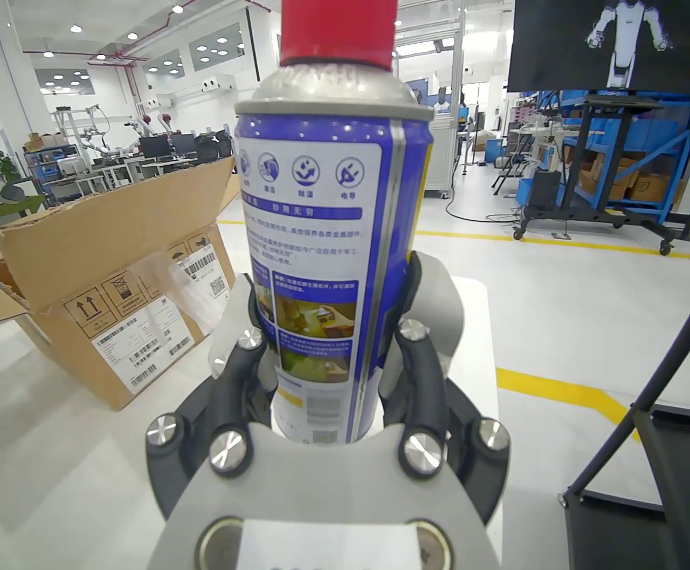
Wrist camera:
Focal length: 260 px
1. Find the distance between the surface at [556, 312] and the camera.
125.5 cm
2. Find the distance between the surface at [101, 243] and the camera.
24.7 cm
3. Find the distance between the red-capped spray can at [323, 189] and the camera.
6.6 cm
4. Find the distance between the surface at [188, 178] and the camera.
29.1 cm
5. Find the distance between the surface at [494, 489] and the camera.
5.6 cm
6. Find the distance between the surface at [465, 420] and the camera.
6.9 cm
